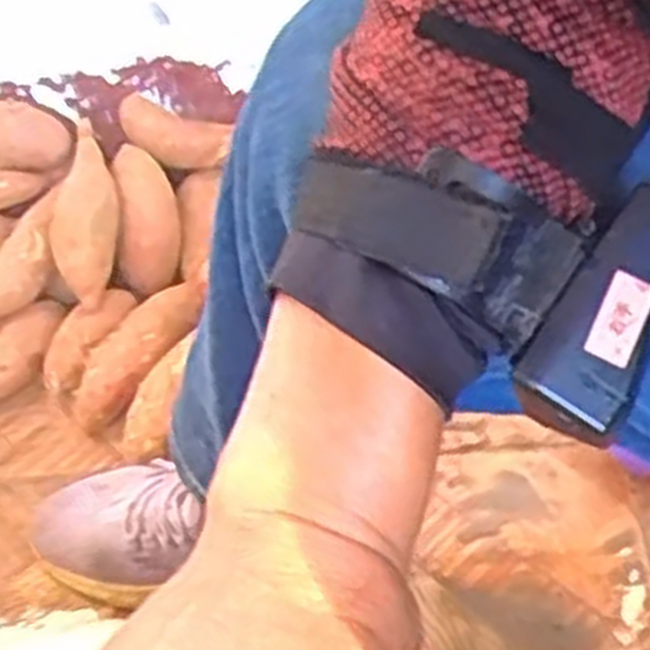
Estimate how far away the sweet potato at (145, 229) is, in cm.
93.3
